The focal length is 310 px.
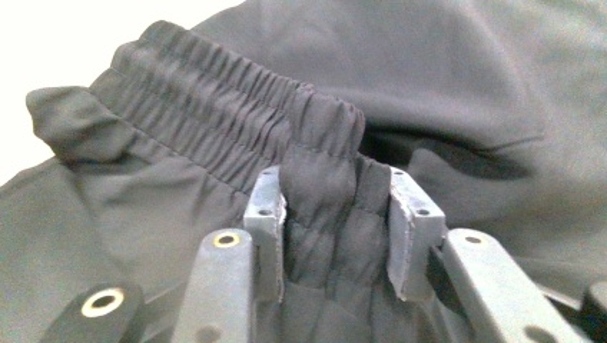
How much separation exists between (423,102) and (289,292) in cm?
13.5

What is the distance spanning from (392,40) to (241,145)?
11.1cm

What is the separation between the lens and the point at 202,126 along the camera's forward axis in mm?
176

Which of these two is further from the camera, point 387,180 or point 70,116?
point 70,116

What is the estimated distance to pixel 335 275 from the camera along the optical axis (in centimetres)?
9.4

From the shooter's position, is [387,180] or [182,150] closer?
[387,180]

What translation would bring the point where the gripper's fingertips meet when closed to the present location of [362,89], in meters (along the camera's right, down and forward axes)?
(0.026, -0.054, 0.069)

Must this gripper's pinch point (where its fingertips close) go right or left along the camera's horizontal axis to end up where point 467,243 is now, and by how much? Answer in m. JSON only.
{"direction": "right", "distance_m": 0.028}

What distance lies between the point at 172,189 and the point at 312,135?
11.9 centimetres

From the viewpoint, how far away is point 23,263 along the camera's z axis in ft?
0.546

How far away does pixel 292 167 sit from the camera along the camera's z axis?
0.297ft

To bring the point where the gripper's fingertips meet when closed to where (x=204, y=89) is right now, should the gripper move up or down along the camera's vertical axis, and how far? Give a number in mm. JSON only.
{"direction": "up", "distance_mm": 52}

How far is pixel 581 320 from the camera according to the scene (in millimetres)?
55

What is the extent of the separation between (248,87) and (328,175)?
101 millimetres

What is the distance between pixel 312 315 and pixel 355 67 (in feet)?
0.478

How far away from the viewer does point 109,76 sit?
0.194m

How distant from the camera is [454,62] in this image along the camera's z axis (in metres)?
0.180

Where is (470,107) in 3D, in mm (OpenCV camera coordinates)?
(93, -35, 171)

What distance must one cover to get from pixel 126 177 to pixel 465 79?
0.206 metres

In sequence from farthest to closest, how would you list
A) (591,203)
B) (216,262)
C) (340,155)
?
1. (591,203)
2. (340,155)
3. (216,262)

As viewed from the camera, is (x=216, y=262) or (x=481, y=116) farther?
(x=481, y=116)

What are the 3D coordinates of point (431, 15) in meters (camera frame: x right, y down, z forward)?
(0.077, -0.094, 0.186)

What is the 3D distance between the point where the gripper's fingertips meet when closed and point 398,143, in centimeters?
8.6

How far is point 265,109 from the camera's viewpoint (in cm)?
16.8

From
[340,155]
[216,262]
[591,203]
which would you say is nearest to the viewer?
[216,262]

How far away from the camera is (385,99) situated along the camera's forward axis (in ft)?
0.581

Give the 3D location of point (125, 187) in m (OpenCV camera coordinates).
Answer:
(-0.105, 0.010, 0.183)
